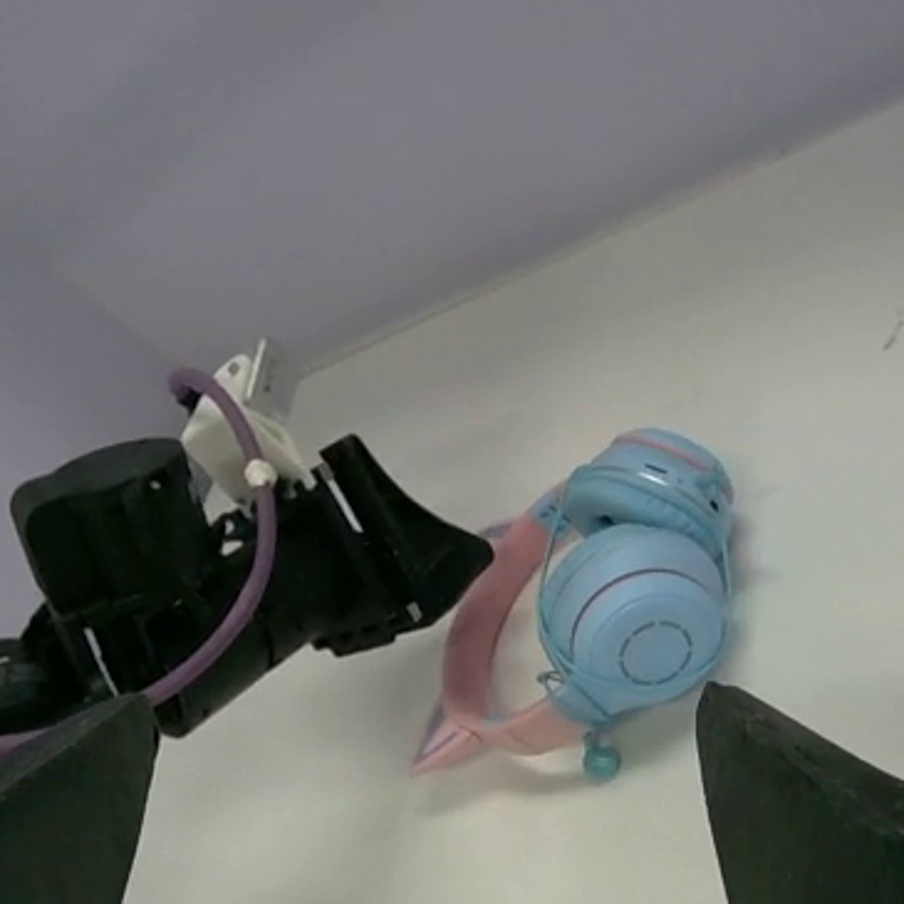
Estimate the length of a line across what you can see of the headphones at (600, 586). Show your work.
True size ≈ 16.4 cm
Opposite edges: (556, 749), (643, 429)
Size in the image = √((643 − 556)² + (749 − 429)²) = 332 px
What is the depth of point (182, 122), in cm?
73.4
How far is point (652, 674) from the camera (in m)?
0.430
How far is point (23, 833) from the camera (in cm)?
10.6
